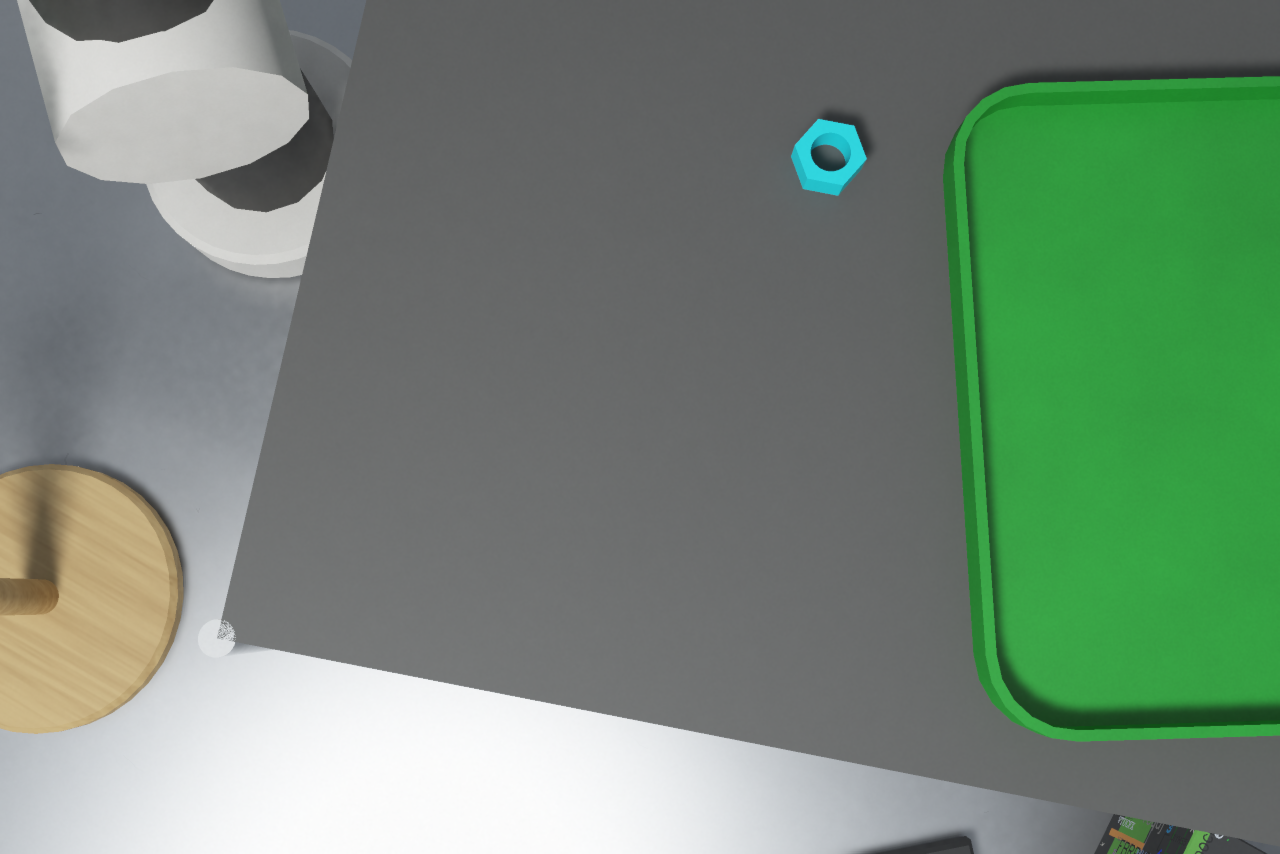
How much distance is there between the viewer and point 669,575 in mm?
378

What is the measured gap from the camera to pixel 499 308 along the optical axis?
389mm

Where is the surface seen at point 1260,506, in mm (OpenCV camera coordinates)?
(185, 24, 378)

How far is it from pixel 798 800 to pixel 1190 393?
0.336 metres

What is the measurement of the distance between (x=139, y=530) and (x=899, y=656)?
0.427 meters

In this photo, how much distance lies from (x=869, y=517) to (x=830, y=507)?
0.47 inches

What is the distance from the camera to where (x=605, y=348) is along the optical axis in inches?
15.24

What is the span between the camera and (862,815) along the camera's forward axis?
2.095ft

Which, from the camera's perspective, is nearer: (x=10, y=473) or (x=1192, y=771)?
(x=1192, y=771)

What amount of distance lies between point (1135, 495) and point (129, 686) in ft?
1.605

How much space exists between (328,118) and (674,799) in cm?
38.7

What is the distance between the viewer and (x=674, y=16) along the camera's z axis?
402 mm

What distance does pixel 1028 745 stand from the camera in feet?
1.218

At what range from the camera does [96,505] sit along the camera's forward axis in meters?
0.645

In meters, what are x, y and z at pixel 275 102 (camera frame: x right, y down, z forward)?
(-0.143, -0.128, 0.498)

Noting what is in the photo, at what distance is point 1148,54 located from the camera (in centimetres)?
40.1

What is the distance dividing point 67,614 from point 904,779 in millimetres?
431

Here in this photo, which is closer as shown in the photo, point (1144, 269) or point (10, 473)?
point (1144, 269)

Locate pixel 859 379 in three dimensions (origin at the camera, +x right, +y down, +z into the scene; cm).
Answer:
(6.7, -1.4, 38.6)

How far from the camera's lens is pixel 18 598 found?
1.959 ft
